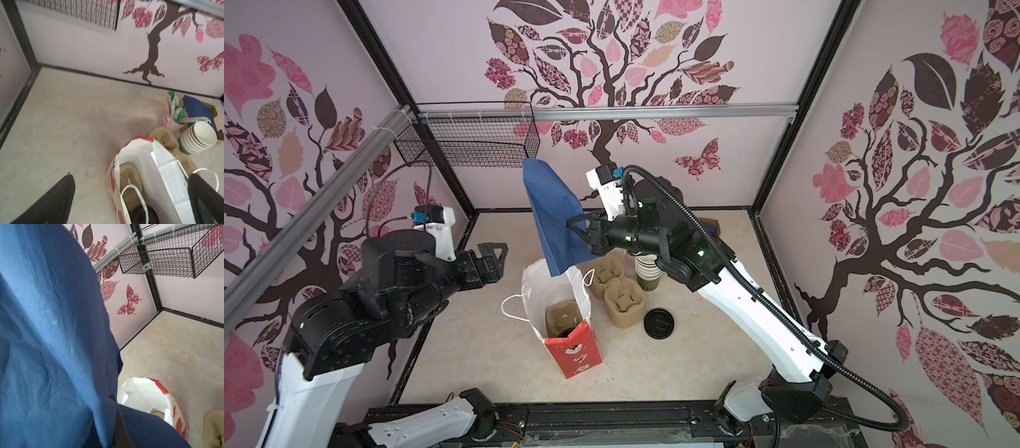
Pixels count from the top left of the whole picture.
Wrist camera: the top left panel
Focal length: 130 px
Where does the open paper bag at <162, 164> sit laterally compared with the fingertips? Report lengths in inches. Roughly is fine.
Right by 3 inches

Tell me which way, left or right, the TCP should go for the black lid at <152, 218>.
Right

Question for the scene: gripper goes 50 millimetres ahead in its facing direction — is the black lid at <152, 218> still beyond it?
Yes

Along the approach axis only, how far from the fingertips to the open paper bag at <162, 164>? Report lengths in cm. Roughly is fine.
16 centimetres

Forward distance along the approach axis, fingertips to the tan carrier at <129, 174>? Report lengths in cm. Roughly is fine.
26 centimetres

